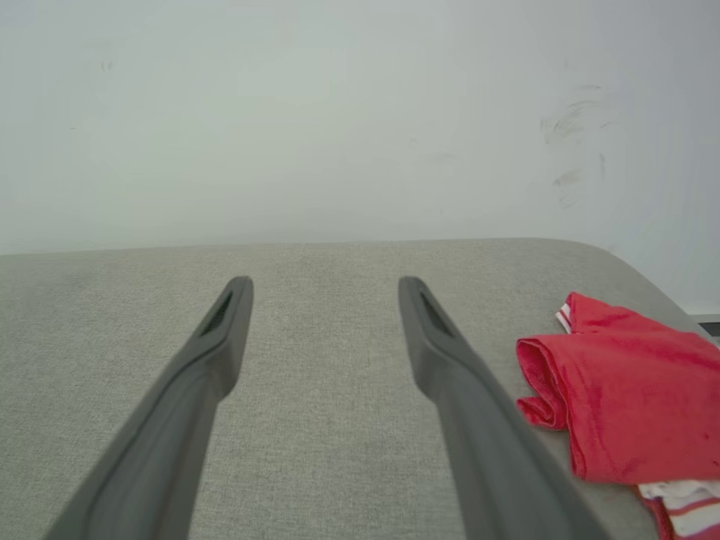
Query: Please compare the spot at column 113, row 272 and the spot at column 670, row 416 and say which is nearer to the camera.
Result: The spot at column 670, row 416.
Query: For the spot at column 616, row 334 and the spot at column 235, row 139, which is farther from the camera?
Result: The spot at column 235, row 139.
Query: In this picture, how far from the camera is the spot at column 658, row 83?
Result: 23.1 inches.
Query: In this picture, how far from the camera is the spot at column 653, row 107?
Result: 23.8 inches.
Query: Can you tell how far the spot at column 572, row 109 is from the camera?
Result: 23.8 inches.
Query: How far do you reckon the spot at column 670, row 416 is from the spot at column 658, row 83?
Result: 22.5 inches.
